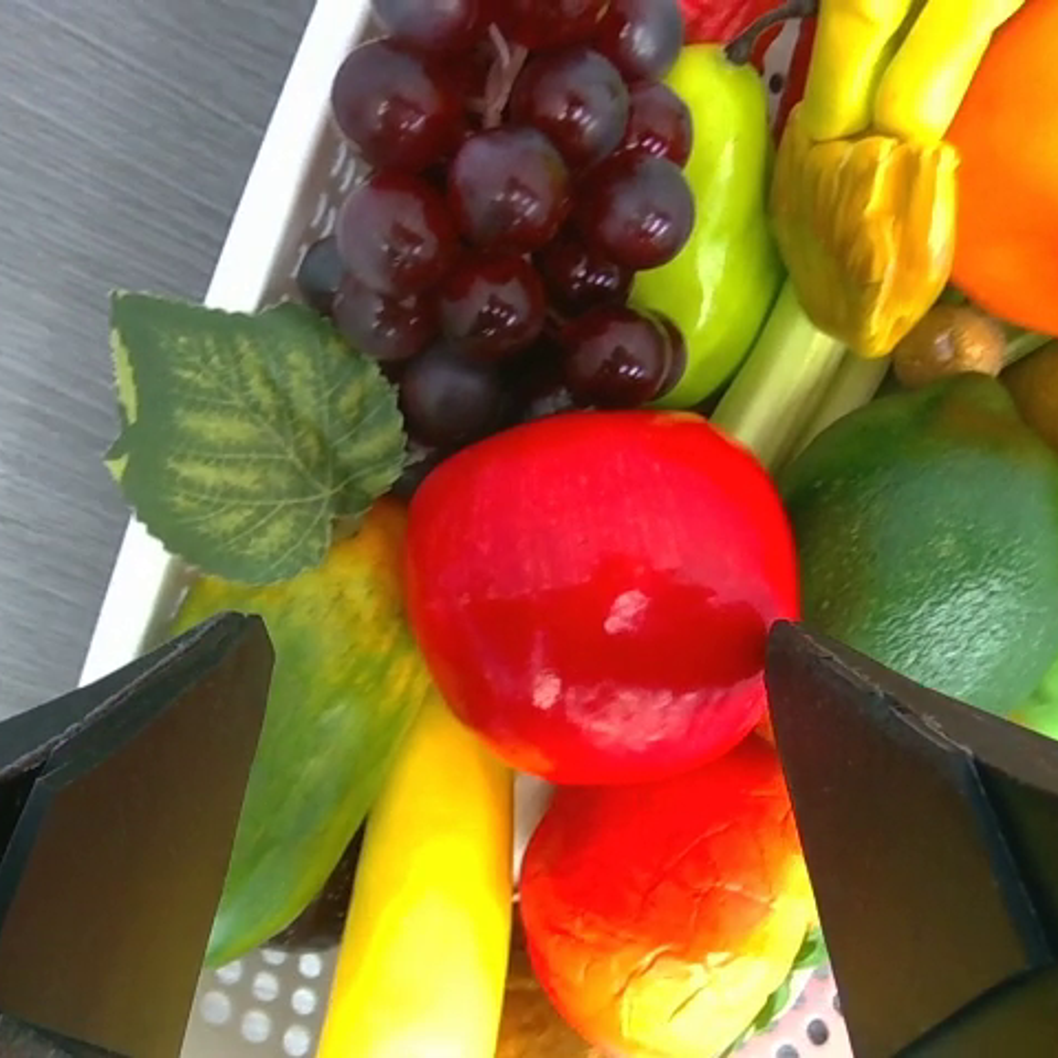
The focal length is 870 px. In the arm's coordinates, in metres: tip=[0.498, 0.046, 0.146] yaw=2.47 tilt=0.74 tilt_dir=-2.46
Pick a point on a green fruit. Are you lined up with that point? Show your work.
Green fruit: at (940, 523)
Where the gripper would land, going straight down: (513, 639)
Gap right in the picture ≈ 0.083 m
Gap up in the picture ≈ 0.018 m
Picture right, in the arm's axes = (cos(yaw), sin(yaw)) = (cos(2.47), sin(2.47)) = (-0.783, 0.622)
Picture up, in the arm's axes = (-sin(yaw), cos(yaw)) = (-0.622, -0.783)
Move = gap right × picture right + gap up × picture up = 0.083 × (-0.783, 0.622) + 0.018 × (-0.622, -0.783) = (-0.076, 0.038) m
Goal = tip + move = (0.498, 0.046) + (-0.076, 0.038) = (0.422, 0.084) m
Length of the move = √((-0.076)² + 0.038²) = 0.085 m
Lined up (within 0.02 m)? 0.085 ≥ 0.02, so no
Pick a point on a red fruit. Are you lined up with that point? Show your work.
Red fruit: at (602, 560)
Where the gripper would land, going straight down: (513, 639)
Gap right in the picture ≈ 0.014 m
Gap up in the picture ≈ 0.015 m
Picture right, in the arm's axes = (cos(yaw), sin(yaw)) = (cos(2.47), sin(2.47)) = (-0.783, 0.622)
Picture up, in the arm's axes = (-sin(yaw), cos(yaw)) = (-0.622, -0.783)
Move = gap right × picture right + gap up × picture up = 0.014 × (-0.783, 0.622) + 0.015 × (-0.622, -0.783) = (-0.020, -0.003) m
Goal = tip + move = (0.498, 0.046) + (-0.020, -0.003) = (0.478, 0.043) m
Length of the move = √((-0.020)² + (-0.003)²) = 0.02022 m
Lined up (within 0.02 m)? 0.02022 ≥ 0.02, so no
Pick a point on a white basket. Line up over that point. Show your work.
White basket: at (258, 1008)
Where the gripper would land, going straight down: (513, 639)
Gap right in the picture ≈ -0.055 m
Gap up in the picture ≈ -0.118 m
Picture right, in the arm's axes = (cos(yaw), sin(yaw)) = (cos(2.47), sin(2.47)) = (-0.783, 0.622)
Picture up, in the arm's axes = (-sin(yaw), cos(yaw)) = (-0.622, -0.783)
Move = gap right × picture right + gap up × picture up = -0.055 × (-0.783, 0.622) + (-0.118) × (-0.622, -0.783) = (0.116, 0.058) m
Goal = tip + move = (0.498, 0.046) + (0.116, 0.058) = (0.614, 0.104) m
Length of the move = √(0.116² + 0.058²) = 0.130 m
Lined up before moving (within 0.02 m)? 0.130 ≥ 0.02, so no
